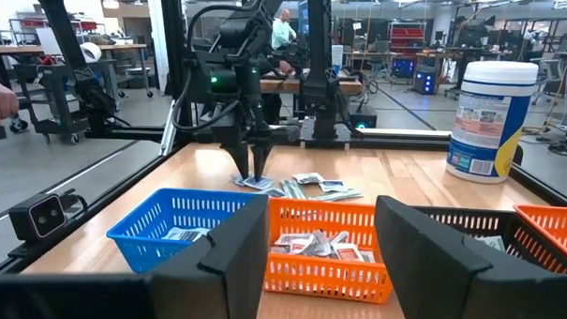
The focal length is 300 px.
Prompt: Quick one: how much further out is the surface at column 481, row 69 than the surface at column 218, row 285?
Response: ~18 inches

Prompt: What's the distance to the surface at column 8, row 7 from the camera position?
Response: ~139 inches

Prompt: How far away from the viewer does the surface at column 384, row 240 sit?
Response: ~4 inches

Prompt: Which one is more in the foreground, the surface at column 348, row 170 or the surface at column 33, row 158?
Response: the surface at column 348, row 170

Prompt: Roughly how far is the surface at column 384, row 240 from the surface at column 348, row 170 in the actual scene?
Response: ~21 inches

